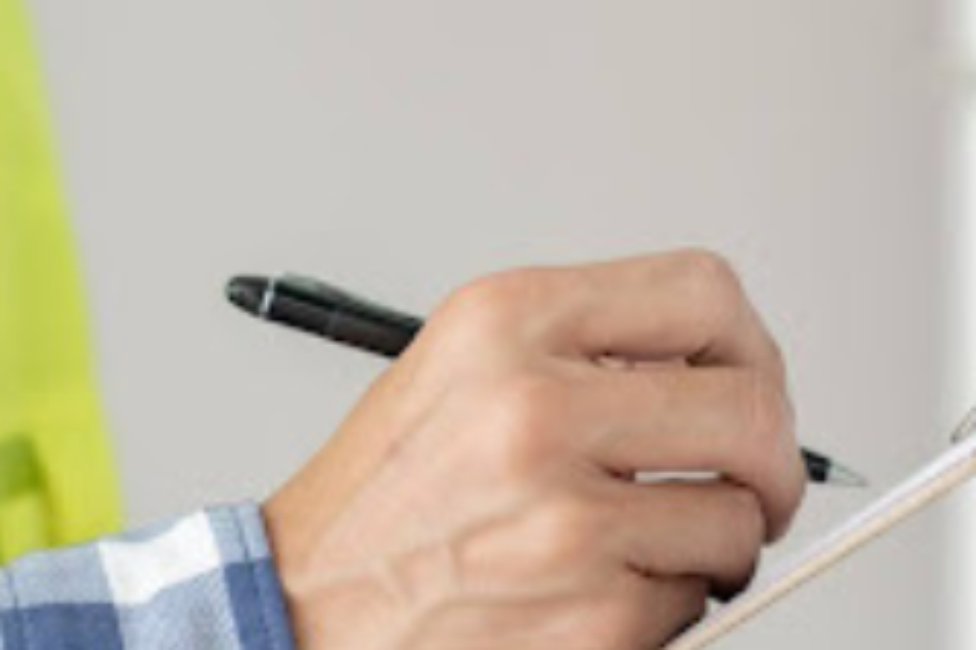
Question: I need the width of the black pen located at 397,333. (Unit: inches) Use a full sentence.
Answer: To grasp the black pen located at 397,333, the gripper must open about 0.4 in.

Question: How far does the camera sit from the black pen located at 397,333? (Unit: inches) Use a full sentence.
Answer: The black pen located at 397,333 appears at a camera distance of 35.1 in.

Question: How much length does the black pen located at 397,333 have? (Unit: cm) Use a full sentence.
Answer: The estimated length of the black pen located at 397,333 is 15.0 cm.

